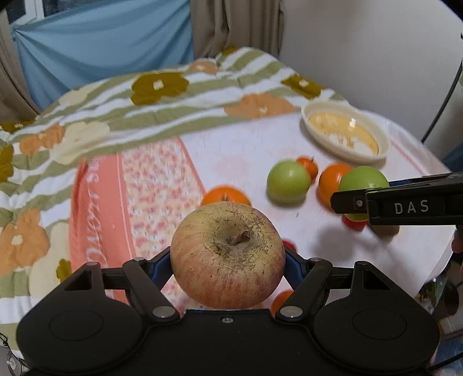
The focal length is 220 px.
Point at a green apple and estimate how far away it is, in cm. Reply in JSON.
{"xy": [288, 180], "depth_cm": 24.9}
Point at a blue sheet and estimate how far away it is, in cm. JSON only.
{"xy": [76, 60], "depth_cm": 87.5}
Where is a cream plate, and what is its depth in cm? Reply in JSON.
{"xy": [344, 131], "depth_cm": 38.8}
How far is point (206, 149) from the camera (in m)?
0.340
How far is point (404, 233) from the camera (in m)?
0.246
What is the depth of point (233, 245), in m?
0.113
